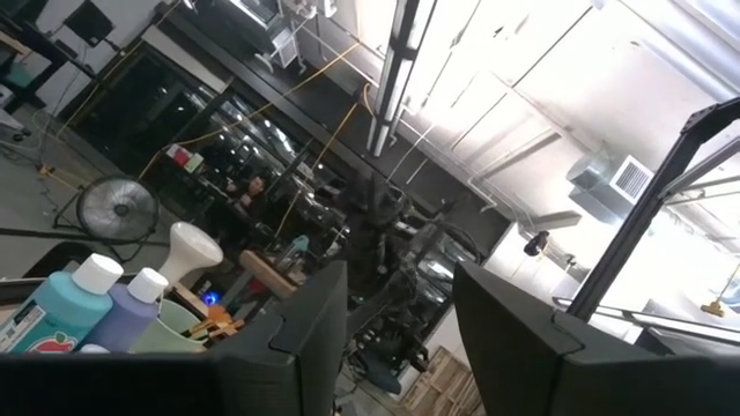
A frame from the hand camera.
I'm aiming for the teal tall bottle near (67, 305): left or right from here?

From what I can see, left.

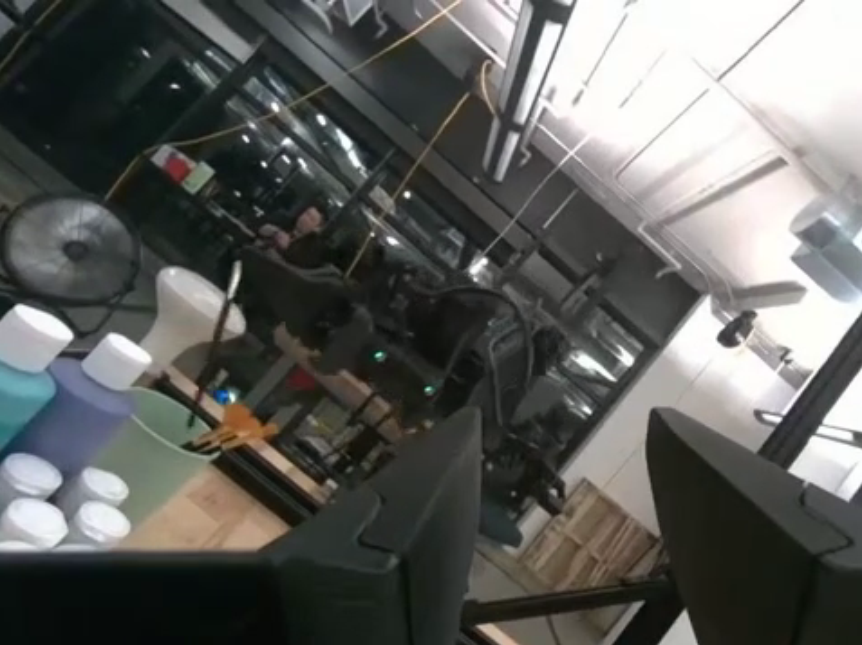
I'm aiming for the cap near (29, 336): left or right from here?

From what I can see, left.

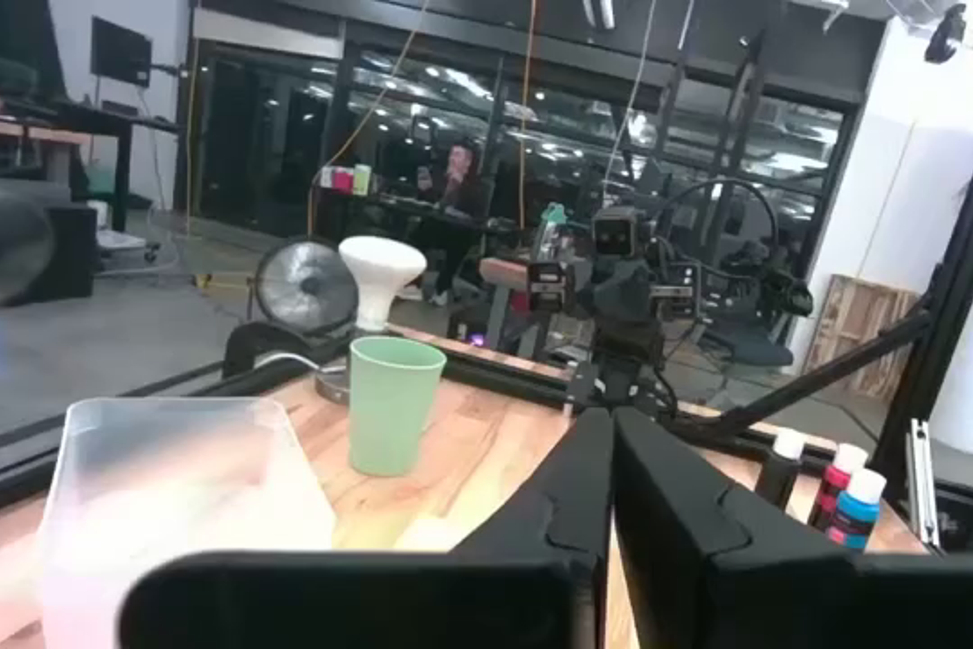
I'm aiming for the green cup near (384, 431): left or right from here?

From what I can see, left.

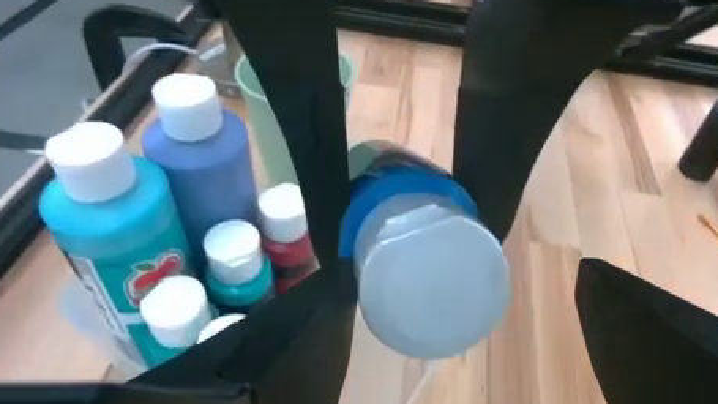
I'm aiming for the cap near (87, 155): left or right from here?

From what I can see, left.

